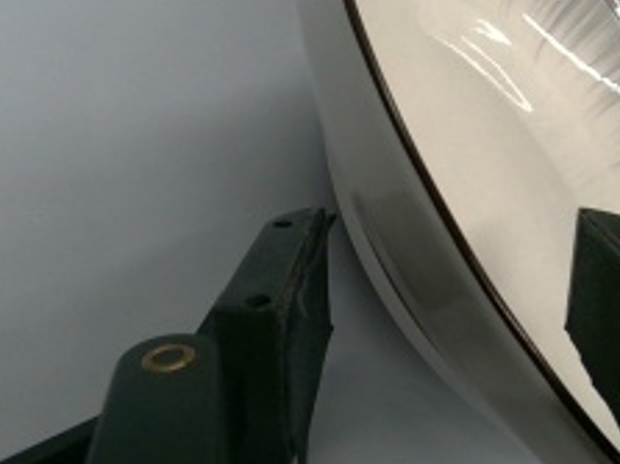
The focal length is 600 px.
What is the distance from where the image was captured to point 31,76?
147 mm

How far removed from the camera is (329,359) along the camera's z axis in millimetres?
153

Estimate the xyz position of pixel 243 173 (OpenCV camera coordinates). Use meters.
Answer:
(-0.017, -0.015, 0.163)

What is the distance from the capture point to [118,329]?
13.4cm

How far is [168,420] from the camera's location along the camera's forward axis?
0.062 m

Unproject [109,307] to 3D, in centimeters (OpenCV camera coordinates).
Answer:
(-4.2, 1.6, 13.5)

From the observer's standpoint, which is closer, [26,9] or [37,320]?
[37,320]

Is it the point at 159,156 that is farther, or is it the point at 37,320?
the point at 159,156

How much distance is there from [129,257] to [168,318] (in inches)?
0.64

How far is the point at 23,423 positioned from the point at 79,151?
0.060 m

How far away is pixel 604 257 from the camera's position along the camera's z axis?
87 millimetres

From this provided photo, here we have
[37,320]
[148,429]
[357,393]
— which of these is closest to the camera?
[148,429]

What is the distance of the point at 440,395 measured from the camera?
0.537 ft

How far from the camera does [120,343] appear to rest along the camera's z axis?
133 millimetres

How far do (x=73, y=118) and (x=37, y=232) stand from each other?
0.030m

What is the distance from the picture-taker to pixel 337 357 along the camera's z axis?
0.154 m
